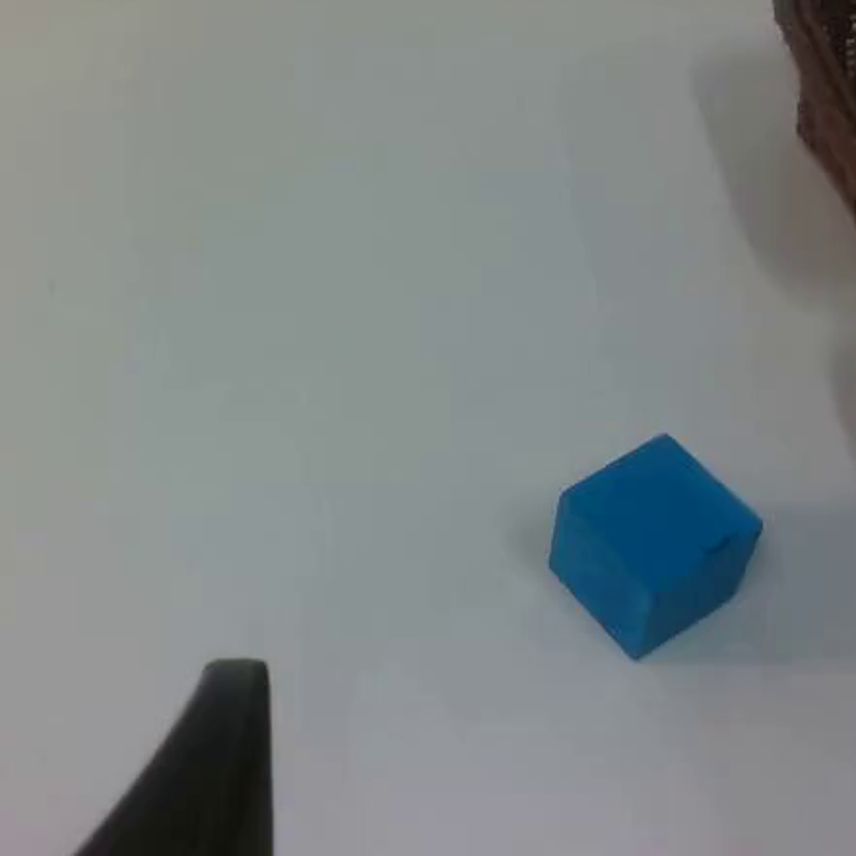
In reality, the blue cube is 66 mm wide.
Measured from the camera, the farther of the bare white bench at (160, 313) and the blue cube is the bare white bench.
